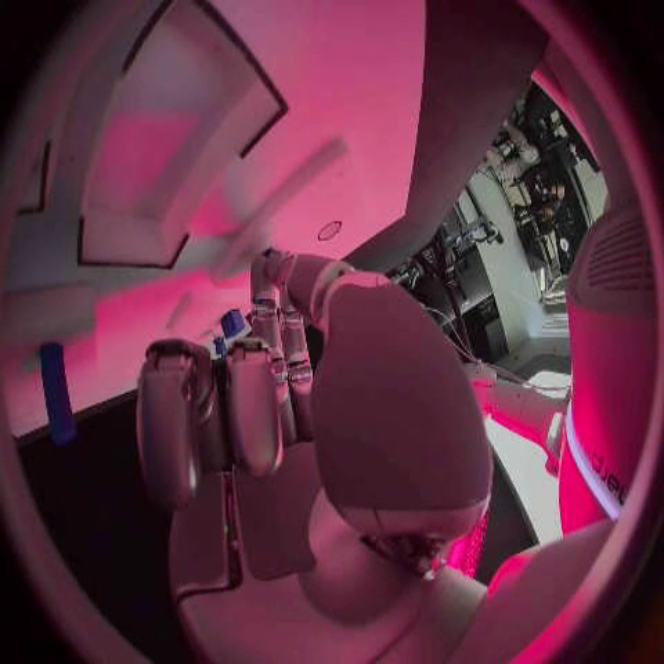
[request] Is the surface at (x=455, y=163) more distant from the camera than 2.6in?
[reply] yep
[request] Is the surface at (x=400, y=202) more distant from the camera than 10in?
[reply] nope
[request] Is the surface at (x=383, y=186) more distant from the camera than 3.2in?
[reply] yep
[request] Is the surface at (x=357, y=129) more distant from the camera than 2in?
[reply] yep
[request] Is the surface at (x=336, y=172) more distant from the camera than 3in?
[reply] yep
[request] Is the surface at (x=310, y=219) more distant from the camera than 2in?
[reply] yep
